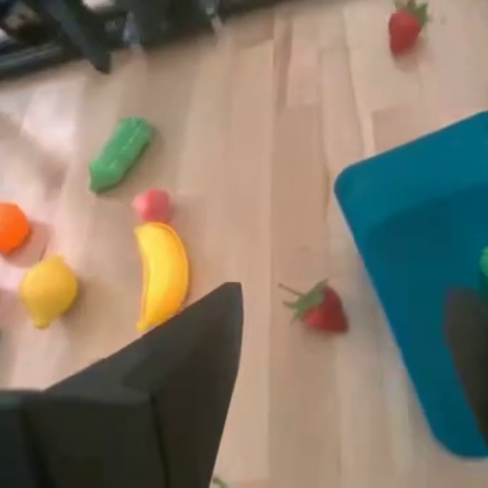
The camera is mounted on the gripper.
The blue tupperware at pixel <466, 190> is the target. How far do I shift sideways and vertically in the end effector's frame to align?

right 116 millimeters and down 24 millimeters

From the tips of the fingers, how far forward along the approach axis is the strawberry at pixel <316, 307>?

174 millimeters

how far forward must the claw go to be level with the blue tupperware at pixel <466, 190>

228 millimeters

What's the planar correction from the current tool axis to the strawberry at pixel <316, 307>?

right 2 millimeters and down 93 millimeters

